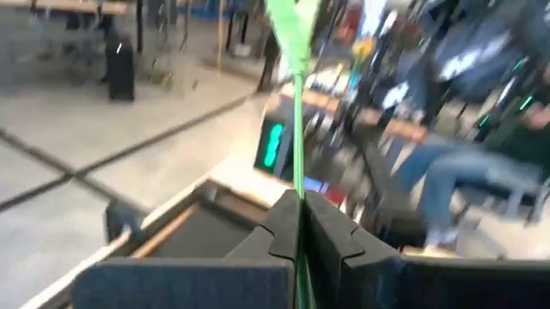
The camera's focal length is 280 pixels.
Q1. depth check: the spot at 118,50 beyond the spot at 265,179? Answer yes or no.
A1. yes

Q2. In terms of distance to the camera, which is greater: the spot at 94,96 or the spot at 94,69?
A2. the spot at 94,69

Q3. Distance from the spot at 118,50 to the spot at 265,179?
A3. ~284cm

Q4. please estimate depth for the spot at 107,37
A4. ~294cm

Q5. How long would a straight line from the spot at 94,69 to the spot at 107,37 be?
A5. ~79cm

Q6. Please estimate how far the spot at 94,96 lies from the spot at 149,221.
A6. ~312cm

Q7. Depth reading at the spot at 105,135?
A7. ~236cm

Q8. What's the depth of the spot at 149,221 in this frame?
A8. ~48cm

